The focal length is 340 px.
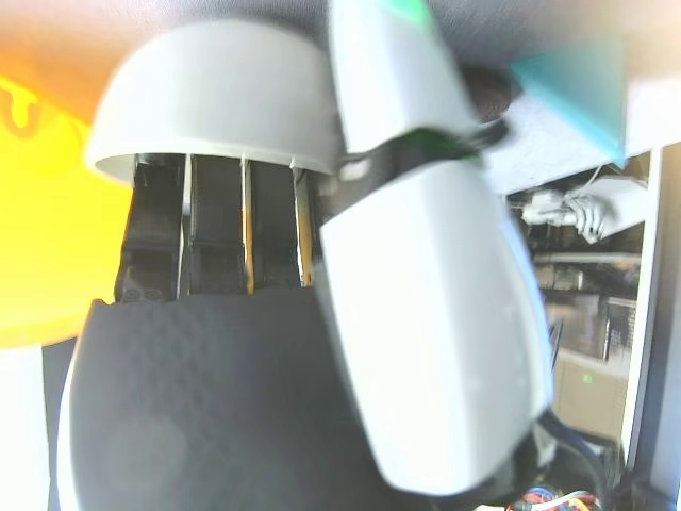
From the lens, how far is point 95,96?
19.0 cm
